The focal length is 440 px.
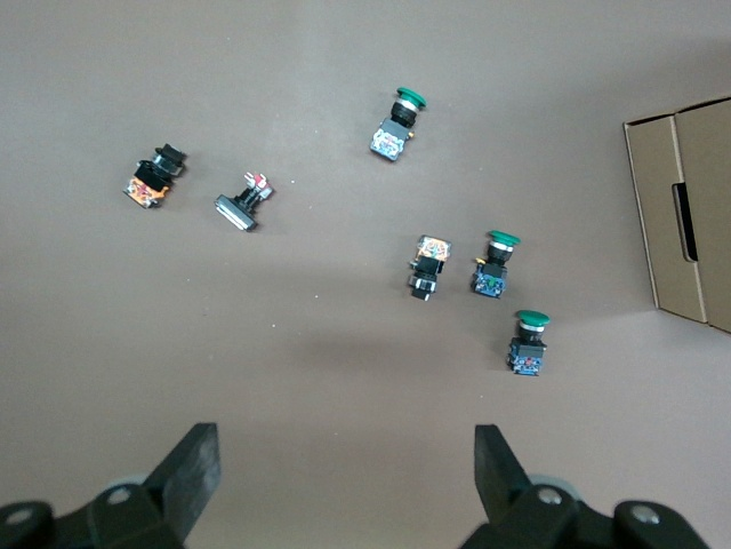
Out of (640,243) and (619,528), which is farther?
(640,243)

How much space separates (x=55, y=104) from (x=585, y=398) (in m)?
0.763

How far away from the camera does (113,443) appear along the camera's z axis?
0.593m

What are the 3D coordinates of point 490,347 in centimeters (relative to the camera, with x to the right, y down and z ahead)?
(16.0, 9.2, 57.8)

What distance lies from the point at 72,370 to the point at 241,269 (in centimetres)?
26.5

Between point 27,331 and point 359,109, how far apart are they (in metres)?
0.508

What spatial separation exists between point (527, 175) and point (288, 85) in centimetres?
30.8

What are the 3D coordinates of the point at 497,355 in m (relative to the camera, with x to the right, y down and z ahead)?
(0.169, 0.103, 0.580)

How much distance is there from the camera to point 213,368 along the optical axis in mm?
577

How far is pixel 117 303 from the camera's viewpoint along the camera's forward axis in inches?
22.07

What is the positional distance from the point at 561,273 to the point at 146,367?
55.1 cm

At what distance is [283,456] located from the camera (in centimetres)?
60.0

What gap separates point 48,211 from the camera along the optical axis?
54.0 centimetres

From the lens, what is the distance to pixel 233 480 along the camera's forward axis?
605 mm

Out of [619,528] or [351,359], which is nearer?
[619,528]

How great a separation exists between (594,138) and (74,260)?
66.2 cm

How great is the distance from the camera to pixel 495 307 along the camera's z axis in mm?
569

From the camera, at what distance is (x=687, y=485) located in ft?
2.019

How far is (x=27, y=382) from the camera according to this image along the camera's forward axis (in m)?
0.577

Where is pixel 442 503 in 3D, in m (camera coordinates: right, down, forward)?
(0.104, 0.318, 0.615)

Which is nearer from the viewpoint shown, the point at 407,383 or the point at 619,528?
the point at 619,528
